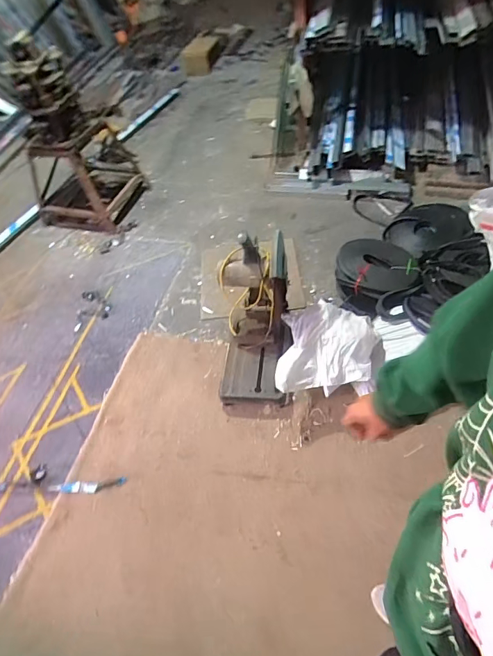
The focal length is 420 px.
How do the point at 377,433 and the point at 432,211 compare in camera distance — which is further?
the point at 432,211

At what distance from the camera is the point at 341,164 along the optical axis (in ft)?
7.855

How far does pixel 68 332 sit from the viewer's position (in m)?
2.039

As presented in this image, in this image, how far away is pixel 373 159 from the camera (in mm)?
2402

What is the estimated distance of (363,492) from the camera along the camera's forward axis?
1.393 metres

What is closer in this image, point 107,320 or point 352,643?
point 352,643

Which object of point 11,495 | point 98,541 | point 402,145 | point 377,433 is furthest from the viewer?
point 402,145

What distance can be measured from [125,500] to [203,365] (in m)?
0.601

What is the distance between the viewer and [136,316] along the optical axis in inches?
82.06

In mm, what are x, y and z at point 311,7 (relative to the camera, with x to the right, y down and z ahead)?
(315, -1559, 1957)

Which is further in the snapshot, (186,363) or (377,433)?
(186,363)

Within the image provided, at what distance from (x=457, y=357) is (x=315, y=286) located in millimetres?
1579

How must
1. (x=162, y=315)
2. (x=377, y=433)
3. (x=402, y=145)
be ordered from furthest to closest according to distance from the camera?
(x=402, y=145) → (x=162, y=315) → (x=377, y=433)

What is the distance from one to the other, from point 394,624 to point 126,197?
2672mm

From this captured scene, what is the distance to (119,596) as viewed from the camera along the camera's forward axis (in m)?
1.258

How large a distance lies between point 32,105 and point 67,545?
2.057m

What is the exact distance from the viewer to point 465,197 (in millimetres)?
2155

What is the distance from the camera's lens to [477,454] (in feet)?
0.922

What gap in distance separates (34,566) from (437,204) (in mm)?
2351

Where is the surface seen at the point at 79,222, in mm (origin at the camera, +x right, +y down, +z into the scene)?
(-1018, -650, 2543)

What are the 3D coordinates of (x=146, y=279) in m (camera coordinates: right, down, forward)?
(-0.541, -0.267, 2.250)

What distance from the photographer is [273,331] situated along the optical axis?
66.64 inches

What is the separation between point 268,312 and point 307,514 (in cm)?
83.3
